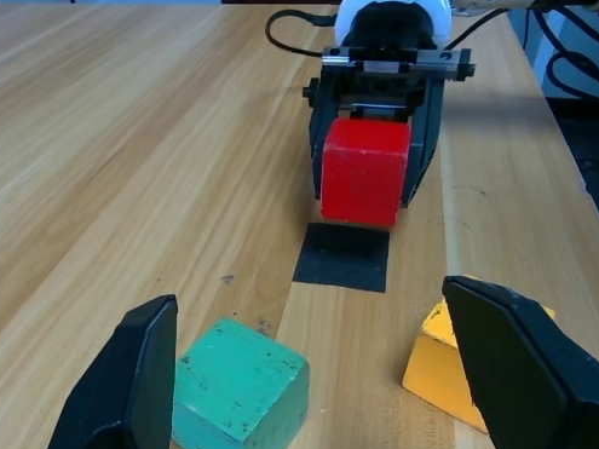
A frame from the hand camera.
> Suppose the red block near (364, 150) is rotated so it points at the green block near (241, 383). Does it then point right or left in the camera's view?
left
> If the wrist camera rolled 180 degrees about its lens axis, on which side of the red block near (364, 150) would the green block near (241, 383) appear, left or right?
right
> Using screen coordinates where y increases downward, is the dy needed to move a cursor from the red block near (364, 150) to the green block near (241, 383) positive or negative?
positive
